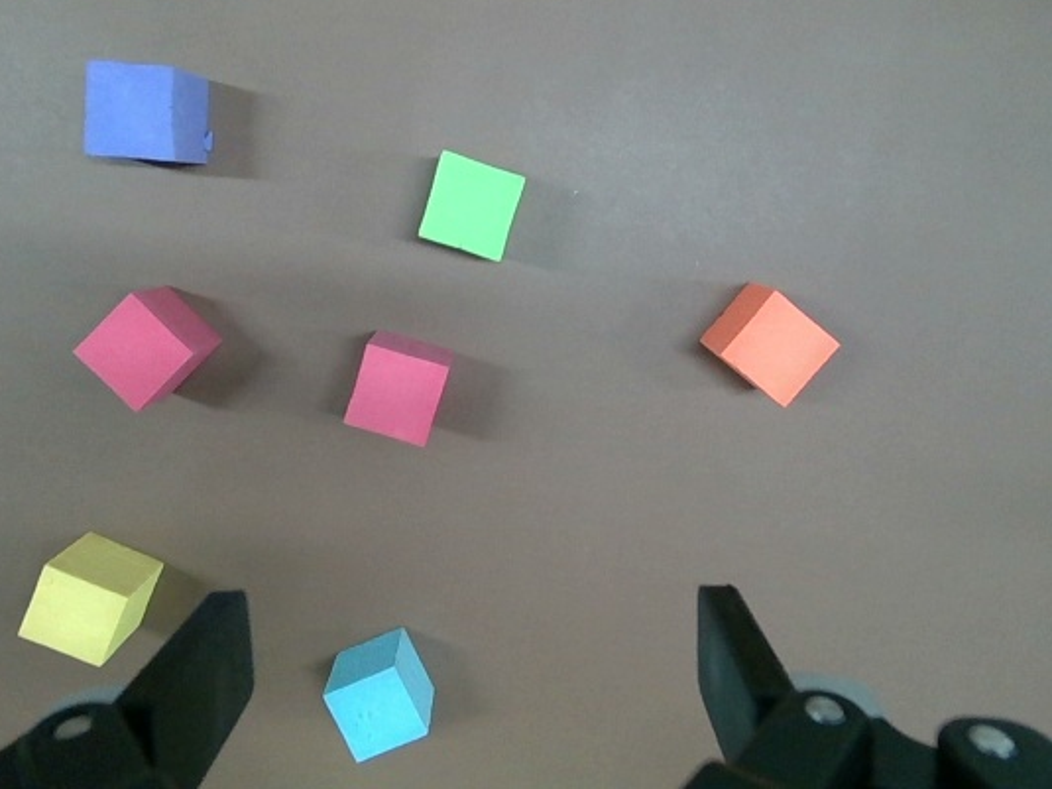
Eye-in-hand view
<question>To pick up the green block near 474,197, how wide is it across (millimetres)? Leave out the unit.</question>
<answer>56</answer>
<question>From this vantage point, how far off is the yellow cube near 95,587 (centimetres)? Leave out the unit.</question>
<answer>53.9</answer>
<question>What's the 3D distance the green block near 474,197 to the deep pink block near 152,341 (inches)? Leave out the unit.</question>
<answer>9.5</answer>
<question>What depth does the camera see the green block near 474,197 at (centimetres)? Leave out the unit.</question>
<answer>50.7</answer>
